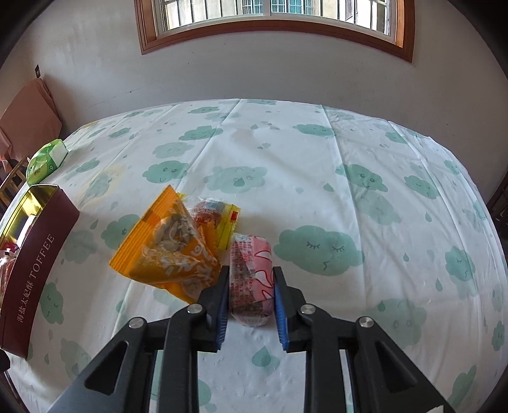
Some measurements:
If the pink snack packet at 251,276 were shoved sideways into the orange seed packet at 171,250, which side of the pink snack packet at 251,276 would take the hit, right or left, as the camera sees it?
Left.
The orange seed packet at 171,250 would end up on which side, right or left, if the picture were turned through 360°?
Left.
